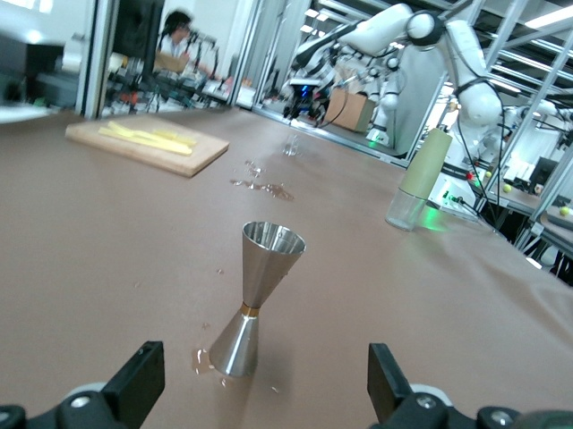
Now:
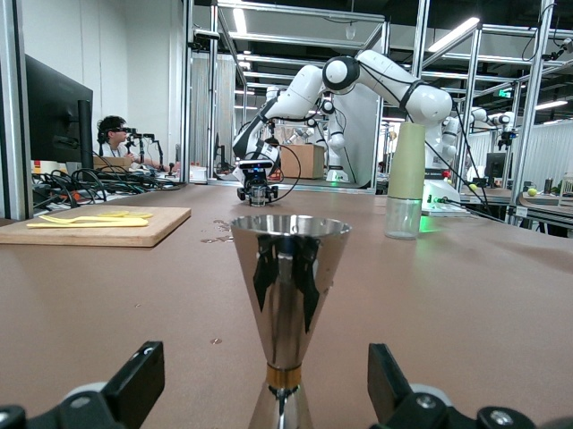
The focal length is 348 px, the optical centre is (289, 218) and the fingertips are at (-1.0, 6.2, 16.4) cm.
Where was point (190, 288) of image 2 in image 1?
[212, 224]
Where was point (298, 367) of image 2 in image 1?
[257, 308]
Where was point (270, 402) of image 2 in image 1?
[239, 320]
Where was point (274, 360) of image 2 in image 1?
[245, 300]
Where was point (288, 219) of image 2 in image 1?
[275, 232]
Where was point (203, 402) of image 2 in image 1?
[203, 307]
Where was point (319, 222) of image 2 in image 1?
[290, 240]
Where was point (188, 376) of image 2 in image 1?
[198, 289]
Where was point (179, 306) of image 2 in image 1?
[201, 237]
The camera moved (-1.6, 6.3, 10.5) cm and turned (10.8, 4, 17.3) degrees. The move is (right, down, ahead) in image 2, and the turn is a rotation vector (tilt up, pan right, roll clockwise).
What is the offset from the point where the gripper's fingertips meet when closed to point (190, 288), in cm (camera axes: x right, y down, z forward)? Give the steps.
Same point in image 1: (212, 224)
Lens distortion: small
Without the rotation = (212, 224) rotated by (-10.8, -4, -17.3) degrees = (200, 318)
Disparity in y = 318 - 288 = 30 px
Pixels from centre = 318 - 218 = 100 px
Depth = (focal length * move down - pixels from centre * move ahead) / disparity = (348 * 6.3 - 100 * 10.5) / 30 = (2192.4 - 1050) / 30 = 1142.4 / 30 = 38.1 cm
Right of the camera = (x - centre x) * depth / focal length = (190 - 289) * 38.1 / 348 = -10.8 cm
Down from the camera = (y - centre y) * depth / focal length = (288 - 218) * 38.1 / 348 = 7.7 cm
From the fingertips = (right, down, depth) - fingertips = (-10.8, 7.7, 38.1) - (-1.0, 6.2, 16.4) = (-9.8, 1.5, 21.7) cm
If I closed now, would that point be between the fingertips? no
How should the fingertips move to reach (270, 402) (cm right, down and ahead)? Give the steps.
Same point in image 1: (239, 320)
Lens distortion: small, but the point shifts too little to triangulate reliably
Estimated depth: about 15.0 cm
Right of the camera = (x - centre x) * depth / focal length = (270 - 289) * 15.0 / 348 = -0.8 cm
Down from the camera = (y - centre y) * depth / focal length = (402 - 218) * 15.0 / 348 = 7.9 cm
From the fingertips = (right, down, depth) - fingertips = (-0.8, 7.9, 15.0) - (-1.0, 6.2, 16.4) = (0.2, 1.7, -1.4) cm
If I closed now, would that point be between the fingertips? maybe
